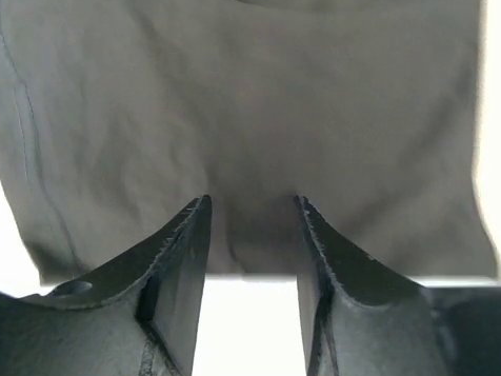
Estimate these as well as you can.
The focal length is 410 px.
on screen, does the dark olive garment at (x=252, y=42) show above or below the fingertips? above
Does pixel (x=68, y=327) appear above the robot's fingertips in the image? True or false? false
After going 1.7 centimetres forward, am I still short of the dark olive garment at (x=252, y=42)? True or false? true
